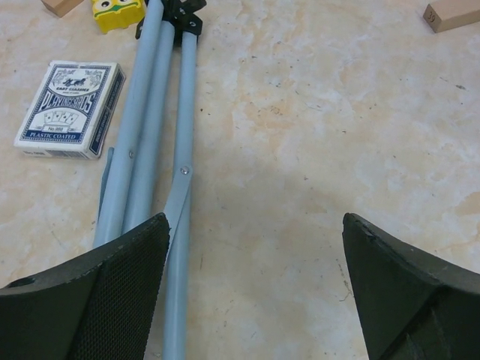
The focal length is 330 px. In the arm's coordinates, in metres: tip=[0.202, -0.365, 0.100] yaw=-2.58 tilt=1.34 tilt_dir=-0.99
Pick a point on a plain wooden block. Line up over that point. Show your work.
Plain wooden block: pixel (450, 19)
Spot straight below the gripper: (265, 263)
Offset right in the picture ≈ 0.171 m
Offset up in the picture ≈ 0.211 m
Picture right, in the arm's axes = (cos(yaw), sin(yaw)) = (cos(-2.58), sin(-2.58)) = (-0.846, -0.533)
Picture up, in the arm's axes = (-sin(yaw), cos(yaw)) = (0.533, -0.846)
Move = offset right × picture right + offset up × picture up = 0.171 × (-0.846, -0.533) + 0.211 × (0.533, -0.846) = (-0.032, -0.270) m
Goal = tip + move = (0.202, -0.365) + (-0.032, -0.270) = (0.170, -0.635) m
Distance to move = √((-0.032)² + (-0.270)²) = 0.272 m
Already lined up (within 0.02 m)? 0.272 ≥ 0.02, so no
